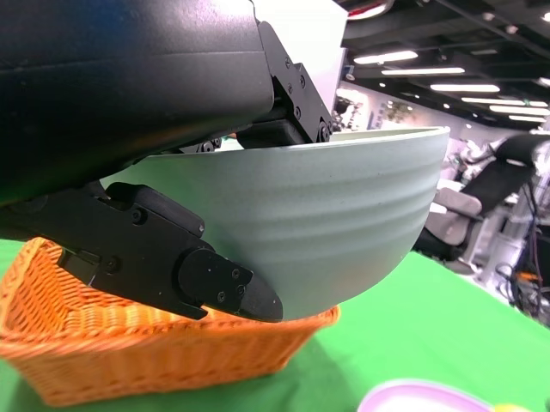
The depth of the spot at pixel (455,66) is 459 centimetres.
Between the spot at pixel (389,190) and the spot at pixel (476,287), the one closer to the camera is the spot at pixel (389,190).
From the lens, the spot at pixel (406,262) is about 75 centimetres away.
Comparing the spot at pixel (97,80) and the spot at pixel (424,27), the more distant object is the spot at pixel (424,27).
